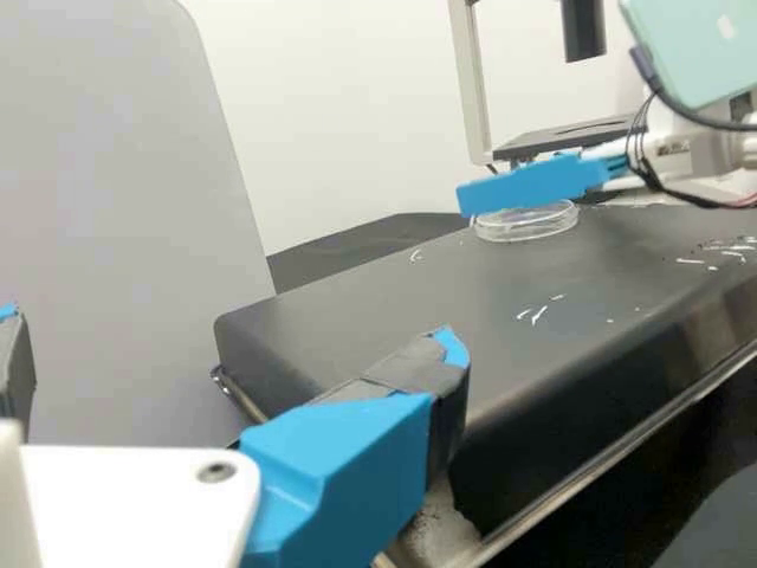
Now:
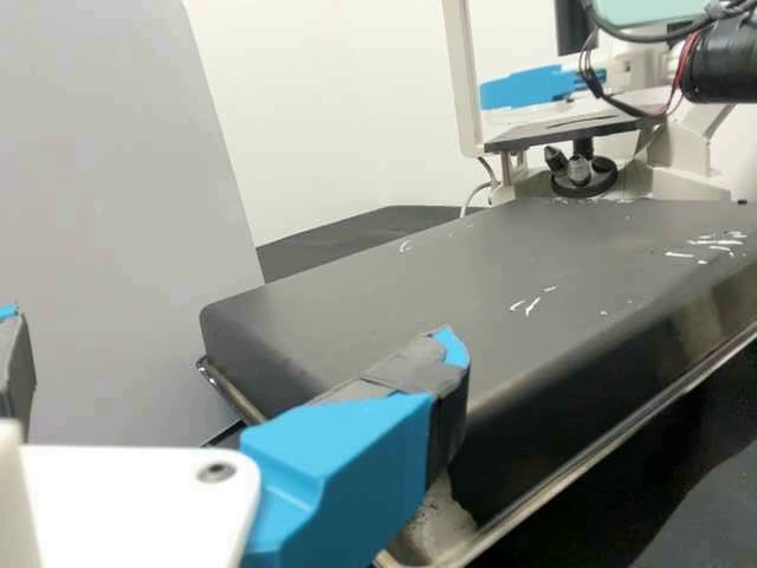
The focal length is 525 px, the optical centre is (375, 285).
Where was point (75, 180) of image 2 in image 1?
[87, 189]
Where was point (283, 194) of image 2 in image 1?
[292, 203]
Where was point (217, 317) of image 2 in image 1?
[230, 327]
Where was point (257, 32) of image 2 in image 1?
[267, 44]
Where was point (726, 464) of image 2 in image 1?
[741, 474]
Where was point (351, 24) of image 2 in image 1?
[360, 35]
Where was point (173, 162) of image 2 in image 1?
[183, 172]
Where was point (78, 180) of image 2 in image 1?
[90, 189]
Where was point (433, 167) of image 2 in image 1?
[442, 175]
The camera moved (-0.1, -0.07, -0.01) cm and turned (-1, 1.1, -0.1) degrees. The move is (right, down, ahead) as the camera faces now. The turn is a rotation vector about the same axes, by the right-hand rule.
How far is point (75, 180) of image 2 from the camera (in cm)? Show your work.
Same point in image 1: (87, 189)
Lens distortion: small
Without the rotation = (87, 189) rotated by (1, -1.1, 0.1) degrees = (73, 178)
Parallax in x = 73 - 75 = -2 px, too small to triangulate
Estimated depth ≈ 29.3 cm
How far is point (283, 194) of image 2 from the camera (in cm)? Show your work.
Same point in image 1: (292, 203)
Lens distortion: small
Without the rotation = (292, 203) rotated by (1, -1.1, 0.1) degrees = (282, 193)
Parallax in x = 282 - 283 = -1 px, too small to triangulate
Estimated depth ≈ 83.6 cm
